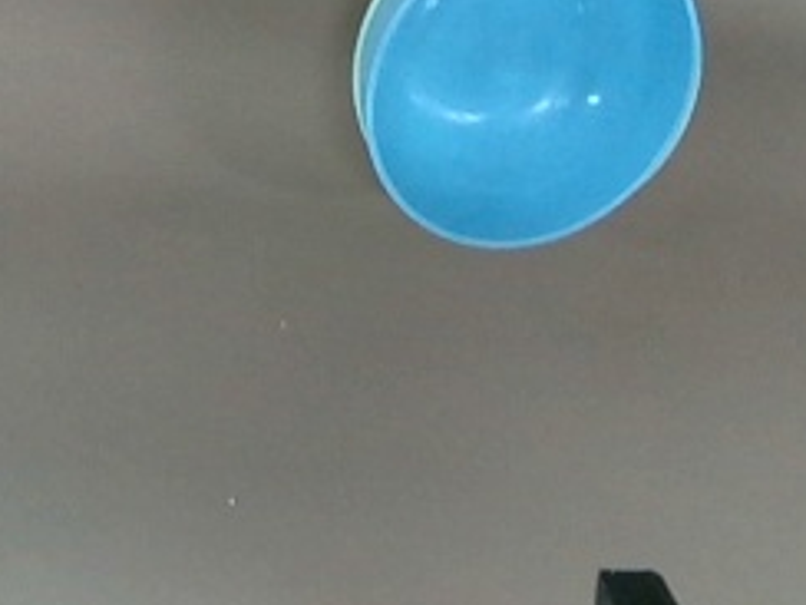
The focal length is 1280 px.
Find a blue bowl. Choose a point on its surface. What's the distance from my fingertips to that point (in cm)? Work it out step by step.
Where the fingertips would meet: at (224, 597), depth ≈ 16.4 cm
Blue bowl: at (533, 74), depth ≈ 53.6 cm
Ahead = object depth − fingertip depth = 53.6 − 16.4 = 37.2 cm
Right of the fingertips ≈ 10.6 cm
Down from the fingertips ≈ -7.9 cm
Total distance = √(ahead² + right² + down²) = √(37.2² + 10.6² + (-7.9)²) = 39.5 cm
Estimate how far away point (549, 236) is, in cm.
51.8
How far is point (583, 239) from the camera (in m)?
0.579
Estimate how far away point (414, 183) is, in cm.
50.3
